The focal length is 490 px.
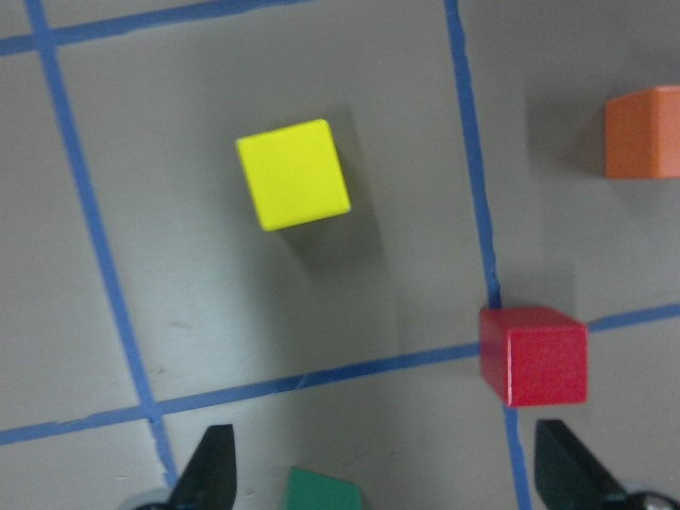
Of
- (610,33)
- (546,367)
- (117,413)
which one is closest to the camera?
(546,367)

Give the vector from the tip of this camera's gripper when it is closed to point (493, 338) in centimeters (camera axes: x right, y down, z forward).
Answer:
(8.0, -0.8, 14.2)

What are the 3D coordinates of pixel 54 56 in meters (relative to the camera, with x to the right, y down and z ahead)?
(-0.172, -0.120, 0.294)

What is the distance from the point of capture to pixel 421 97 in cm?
30.5

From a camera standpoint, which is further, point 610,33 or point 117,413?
point 117,413

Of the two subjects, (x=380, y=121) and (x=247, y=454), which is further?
(x=247, y=454)

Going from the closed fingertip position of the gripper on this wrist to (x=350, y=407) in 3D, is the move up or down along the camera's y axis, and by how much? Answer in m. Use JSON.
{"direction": "down", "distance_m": 0.044}

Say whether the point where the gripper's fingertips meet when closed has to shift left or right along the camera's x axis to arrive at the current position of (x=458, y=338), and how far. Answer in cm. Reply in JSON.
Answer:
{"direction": "right", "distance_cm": 6.5}

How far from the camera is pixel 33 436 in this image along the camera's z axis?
12.92 inches

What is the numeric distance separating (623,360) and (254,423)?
25.5 centimetres

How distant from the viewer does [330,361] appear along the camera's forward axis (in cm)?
32.8

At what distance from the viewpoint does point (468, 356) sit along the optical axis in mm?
332

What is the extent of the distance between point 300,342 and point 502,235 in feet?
0.491

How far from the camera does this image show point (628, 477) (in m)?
0.350

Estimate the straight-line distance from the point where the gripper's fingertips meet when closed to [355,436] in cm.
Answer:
18.8

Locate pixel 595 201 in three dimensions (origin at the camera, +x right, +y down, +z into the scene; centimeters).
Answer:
(16.4, -3.6, 31.9)

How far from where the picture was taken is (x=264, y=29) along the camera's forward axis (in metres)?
0.295

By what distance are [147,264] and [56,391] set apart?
106mm

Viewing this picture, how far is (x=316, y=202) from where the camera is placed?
0.263 metres

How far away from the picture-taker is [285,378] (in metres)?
0.329

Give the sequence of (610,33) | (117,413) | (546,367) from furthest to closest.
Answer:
(117,413) > (610,33) > (546,367)

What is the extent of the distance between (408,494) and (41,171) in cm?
32.1

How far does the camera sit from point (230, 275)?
317 millimetres

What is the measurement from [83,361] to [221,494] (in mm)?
235

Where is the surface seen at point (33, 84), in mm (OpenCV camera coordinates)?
(-186, -104, 295)

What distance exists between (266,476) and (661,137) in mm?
320

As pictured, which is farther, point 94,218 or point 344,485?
point 344,485
